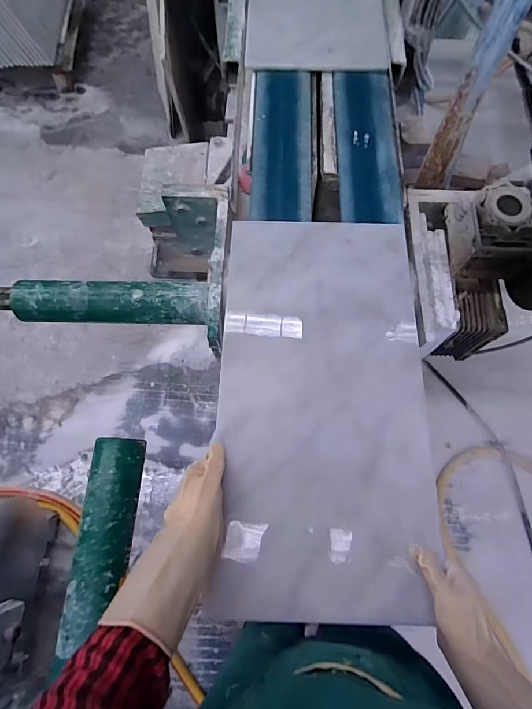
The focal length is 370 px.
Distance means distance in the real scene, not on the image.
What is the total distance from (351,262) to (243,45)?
0.576 meters

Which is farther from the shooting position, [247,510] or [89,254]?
[89,254]

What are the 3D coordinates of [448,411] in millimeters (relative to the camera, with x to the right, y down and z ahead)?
(649, 205, 1309)

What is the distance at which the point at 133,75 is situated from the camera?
5.934 ft

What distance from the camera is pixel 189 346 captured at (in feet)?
4.615

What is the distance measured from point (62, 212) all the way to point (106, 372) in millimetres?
742

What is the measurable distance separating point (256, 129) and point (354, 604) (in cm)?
82.8

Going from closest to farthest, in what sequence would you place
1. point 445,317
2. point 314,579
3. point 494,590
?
point 314,579 < point 445,317 < point 494,590

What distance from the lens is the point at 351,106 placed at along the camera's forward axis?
778mm

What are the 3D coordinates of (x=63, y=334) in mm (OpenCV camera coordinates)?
(-754, -71, 1415)

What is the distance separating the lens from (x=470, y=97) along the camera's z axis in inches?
23.93

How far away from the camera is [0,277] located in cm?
144.9

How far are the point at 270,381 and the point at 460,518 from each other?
1.042m

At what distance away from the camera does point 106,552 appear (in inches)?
23.03

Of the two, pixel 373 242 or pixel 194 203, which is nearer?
pixel 373 242

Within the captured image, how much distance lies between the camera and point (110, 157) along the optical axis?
5.474ft

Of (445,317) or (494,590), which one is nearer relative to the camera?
(445,317)

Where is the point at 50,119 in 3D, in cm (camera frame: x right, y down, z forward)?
(-95.6, -104.4, 171.6)

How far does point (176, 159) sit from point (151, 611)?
1.233m

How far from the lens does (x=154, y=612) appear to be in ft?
1.128

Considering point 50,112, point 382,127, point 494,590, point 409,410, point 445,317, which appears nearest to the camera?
point 409,410

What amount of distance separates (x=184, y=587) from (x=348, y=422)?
29.7 centimetres

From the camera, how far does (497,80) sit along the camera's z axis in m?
1.643
